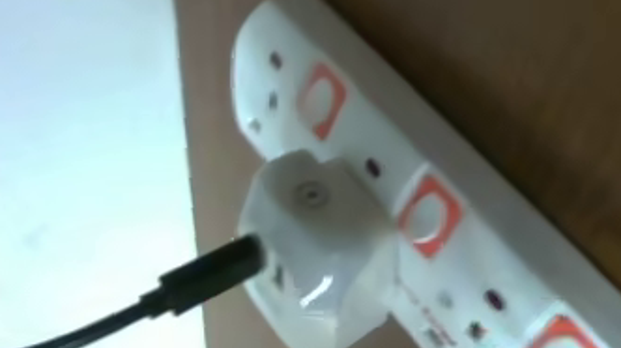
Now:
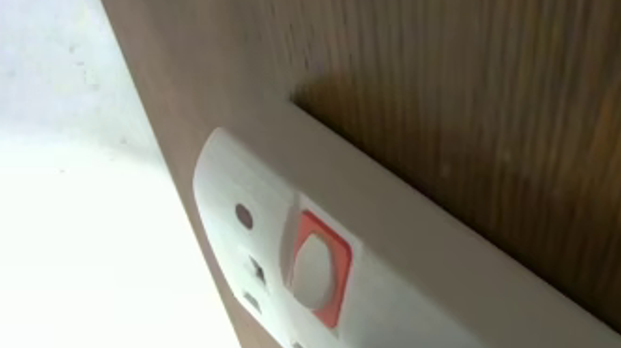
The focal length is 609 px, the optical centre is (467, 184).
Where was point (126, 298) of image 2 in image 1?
[115, 130]
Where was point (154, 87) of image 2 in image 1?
out of view
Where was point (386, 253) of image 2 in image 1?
[368, 95]
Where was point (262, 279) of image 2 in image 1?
[273, 107]
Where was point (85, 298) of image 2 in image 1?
[84, 120]
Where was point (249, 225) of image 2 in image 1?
[278, 67]
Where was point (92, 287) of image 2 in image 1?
[93, 112]
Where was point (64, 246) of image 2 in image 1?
[82, 72]
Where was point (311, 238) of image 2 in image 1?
[322, 80]
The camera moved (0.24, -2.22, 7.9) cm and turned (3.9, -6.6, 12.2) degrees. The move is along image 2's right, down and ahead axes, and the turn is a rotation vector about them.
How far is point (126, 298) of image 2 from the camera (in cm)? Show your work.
Same point in image 1: (115, 130)
Lens distortion: small
With the camera's turn undone = (115, 130) rotated by (-3.9, 6.6, -12.2) degrees = (204, 237)
Shift in x = 204 − 126 = 78 px
Pixels from centre = 204 − 467 = -263 px
Depth = (focal length × move right − pixels from centre × move ahead) / shift = (609 × 0.24 − (-263) × 7.9) / 78 = (146.16 − (-2077.7)) / 78 = 2223.86 / 78 = 28.5 cm
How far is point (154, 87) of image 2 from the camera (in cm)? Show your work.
Same point in image 1: out of view, so can't triangulate
Depth ≈ 21.8 cm
